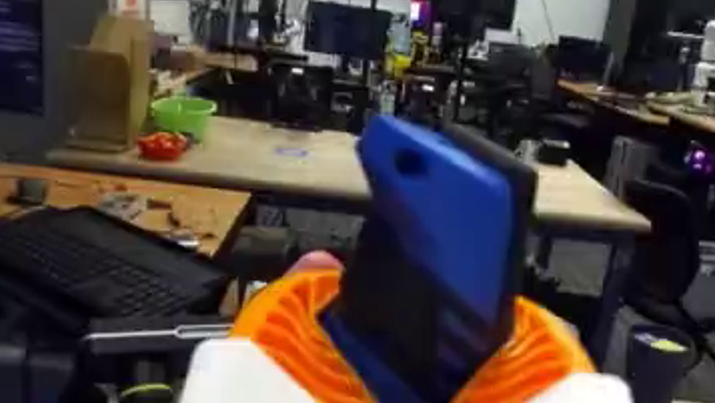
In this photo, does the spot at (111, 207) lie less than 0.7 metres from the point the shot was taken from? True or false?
False
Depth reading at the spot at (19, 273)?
I'd estimate 1.08 metres.
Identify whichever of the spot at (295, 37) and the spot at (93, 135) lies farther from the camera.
The spot at (295, 37) is further.
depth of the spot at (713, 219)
I'd estimate 3.66 metres.
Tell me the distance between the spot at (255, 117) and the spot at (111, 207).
1.85 metres
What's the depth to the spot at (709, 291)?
2.41 metres from the camera.
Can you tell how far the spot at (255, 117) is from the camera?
Maybe 3.50 metres.
